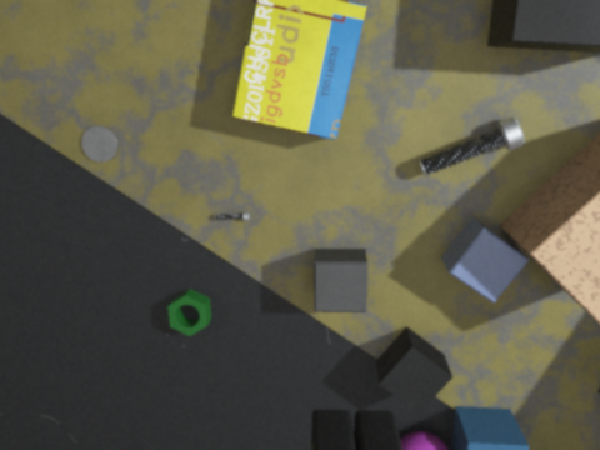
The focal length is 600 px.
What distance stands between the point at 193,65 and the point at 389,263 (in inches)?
7.11

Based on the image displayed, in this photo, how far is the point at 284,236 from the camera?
0.404 metres

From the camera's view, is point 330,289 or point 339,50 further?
point 330,289

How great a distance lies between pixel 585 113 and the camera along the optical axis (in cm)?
37.3

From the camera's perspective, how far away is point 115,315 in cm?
42.7

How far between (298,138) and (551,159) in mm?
161

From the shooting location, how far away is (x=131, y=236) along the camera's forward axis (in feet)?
1.354

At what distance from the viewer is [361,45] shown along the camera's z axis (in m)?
0.372

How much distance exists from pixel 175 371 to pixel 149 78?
20.5cm

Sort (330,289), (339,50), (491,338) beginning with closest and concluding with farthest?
(339,50) → (330,289) → (491,338)

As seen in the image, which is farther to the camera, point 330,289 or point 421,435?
point 421,435

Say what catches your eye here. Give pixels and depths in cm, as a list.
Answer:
- bolt (476, 146): 36.8 cm
- box (299, 64): 35.0 cm
- cube (340, 280): 37.4 cm
- nut (184, 321): 41.7 cm

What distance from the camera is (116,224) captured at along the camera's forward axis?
1.349 feet

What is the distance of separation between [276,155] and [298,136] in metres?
0.018

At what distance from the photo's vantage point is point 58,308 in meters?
0.429

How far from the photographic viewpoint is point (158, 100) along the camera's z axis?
1.274ft

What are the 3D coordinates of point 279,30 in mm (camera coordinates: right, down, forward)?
(-12, -112, 347)

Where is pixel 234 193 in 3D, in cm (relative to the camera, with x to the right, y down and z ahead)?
(-4.3, -2.1, 39.9)
